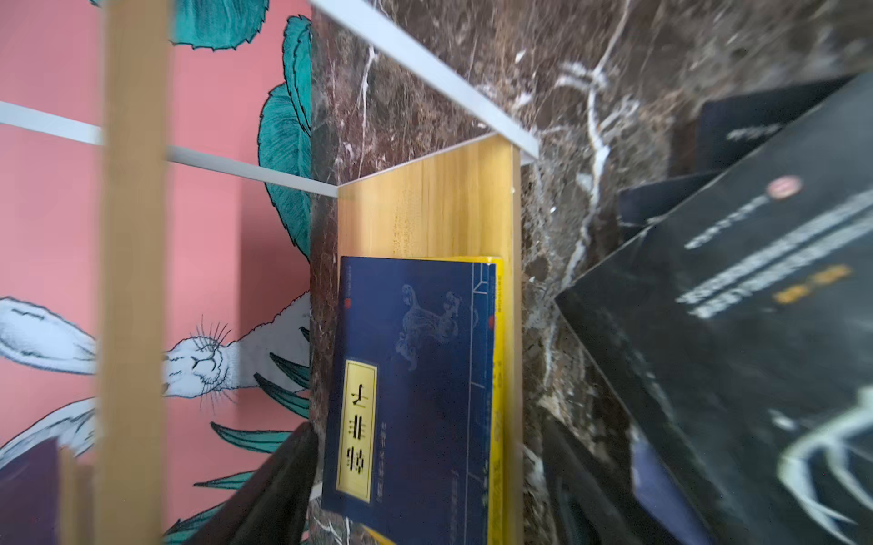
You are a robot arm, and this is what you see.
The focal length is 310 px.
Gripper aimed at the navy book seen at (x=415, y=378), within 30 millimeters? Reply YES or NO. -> NO
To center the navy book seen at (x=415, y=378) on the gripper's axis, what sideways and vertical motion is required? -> Shift 0.9 centimeters left and 6.5 centimeters down.
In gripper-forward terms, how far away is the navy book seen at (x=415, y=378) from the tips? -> Around 8.6 centimeters forward.
